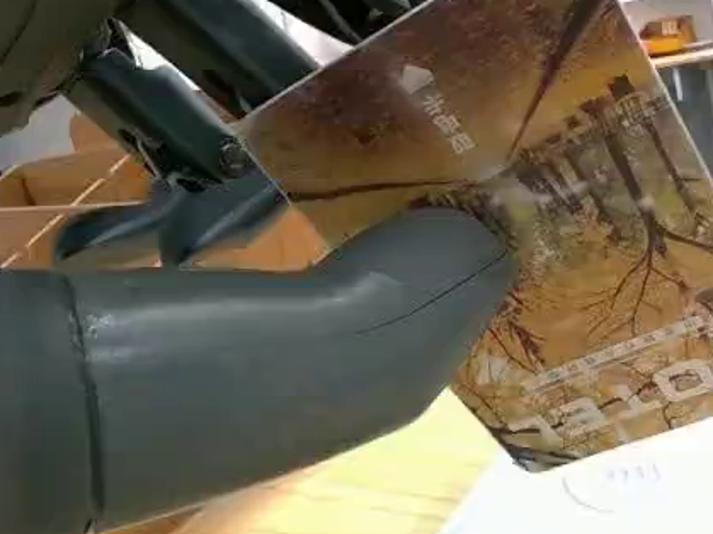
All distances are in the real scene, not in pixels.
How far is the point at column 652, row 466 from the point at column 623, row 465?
The estimated distance from the point at column 623, row 465 to the point at column 652, row 466 is 0.7cm.
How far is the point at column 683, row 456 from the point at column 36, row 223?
The estimated distance from the point at column 36, row 223 to the point at column 683, row 456 is 29.3cm.
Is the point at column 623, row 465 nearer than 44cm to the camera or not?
Yes.
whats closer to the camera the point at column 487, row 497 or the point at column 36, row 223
Between the point at column 36, row 223 and the point at column 487, row 497, the nearer to the camera turns out to be the point at column 487, row 497.
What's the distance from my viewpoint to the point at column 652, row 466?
The scene depth at the point at column 652, row 466 is 18.1cm.
